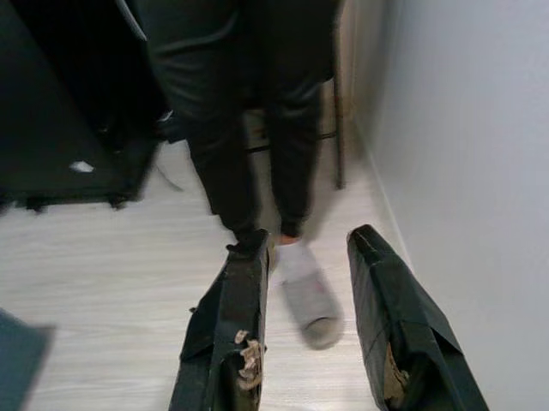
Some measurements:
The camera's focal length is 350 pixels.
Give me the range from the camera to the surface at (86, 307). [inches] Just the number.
35.6
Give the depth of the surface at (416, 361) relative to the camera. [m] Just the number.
0.062
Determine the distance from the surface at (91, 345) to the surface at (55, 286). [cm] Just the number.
23.0
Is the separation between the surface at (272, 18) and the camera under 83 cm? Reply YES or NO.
YES.
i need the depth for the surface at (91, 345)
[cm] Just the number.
84.1
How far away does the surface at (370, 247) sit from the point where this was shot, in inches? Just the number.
3.4
